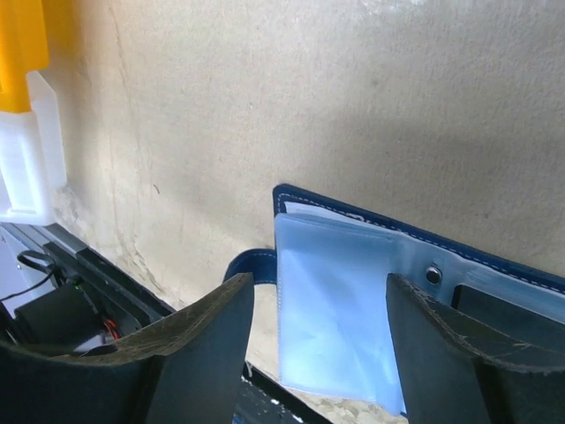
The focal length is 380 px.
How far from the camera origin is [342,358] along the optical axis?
17.4 cm

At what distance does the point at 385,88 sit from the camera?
12.3 cm

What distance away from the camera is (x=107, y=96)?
9.82 inches

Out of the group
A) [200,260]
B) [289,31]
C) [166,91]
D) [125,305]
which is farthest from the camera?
[125,305]

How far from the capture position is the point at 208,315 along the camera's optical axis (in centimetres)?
9.7

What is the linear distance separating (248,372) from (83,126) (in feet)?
0.698

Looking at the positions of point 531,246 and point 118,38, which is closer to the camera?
point 531,246

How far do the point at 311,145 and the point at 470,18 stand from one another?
72 mm

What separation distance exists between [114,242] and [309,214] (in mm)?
245

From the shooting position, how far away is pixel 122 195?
29.6 cm

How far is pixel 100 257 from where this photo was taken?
41.2 cm

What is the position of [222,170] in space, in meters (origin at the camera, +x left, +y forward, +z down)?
(0.030, 0.200, -0.021)

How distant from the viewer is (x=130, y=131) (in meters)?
0.249

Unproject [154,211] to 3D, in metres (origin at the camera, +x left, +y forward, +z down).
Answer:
(0.086, 0.272, 0.000)

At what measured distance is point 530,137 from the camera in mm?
99

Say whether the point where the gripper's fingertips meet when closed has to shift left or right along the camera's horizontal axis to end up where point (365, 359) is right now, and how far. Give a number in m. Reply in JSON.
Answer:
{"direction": "right", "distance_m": 0.024}

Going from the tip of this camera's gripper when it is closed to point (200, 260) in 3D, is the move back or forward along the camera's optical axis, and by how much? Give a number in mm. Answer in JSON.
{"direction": "forward", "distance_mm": 110}

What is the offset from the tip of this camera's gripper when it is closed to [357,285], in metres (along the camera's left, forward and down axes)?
(-0.017, 0.007, 0.002)

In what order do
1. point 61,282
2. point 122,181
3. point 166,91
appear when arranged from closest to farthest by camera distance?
point 166,91 → point 122,181 → point 61,282

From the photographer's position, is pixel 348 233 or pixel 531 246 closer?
pixel 531 246

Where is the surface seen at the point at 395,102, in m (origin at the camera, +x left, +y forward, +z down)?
(-0.037, 0.122, -0.036)

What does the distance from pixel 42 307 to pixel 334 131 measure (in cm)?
36.1

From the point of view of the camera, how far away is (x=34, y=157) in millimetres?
278

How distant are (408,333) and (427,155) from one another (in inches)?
2.25

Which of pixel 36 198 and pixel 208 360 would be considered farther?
pixel 36 198

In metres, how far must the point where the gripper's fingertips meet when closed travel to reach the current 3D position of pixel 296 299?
0.028

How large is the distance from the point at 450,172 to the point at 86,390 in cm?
11.0
